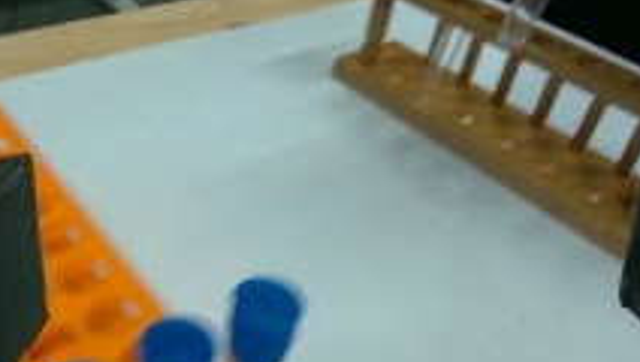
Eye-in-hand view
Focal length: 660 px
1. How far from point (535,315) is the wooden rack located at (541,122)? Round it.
about 0.16 meters
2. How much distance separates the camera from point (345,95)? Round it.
about 0.46 meters
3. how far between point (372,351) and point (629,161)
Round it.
about 0.22 meters
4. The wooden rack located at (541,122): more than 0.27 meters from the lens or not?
yes
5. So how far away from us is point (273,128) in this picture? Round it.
about 0.42 meters
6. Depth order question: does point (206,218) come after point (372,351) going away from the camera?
yes
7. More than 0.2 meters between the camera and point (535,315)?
yes
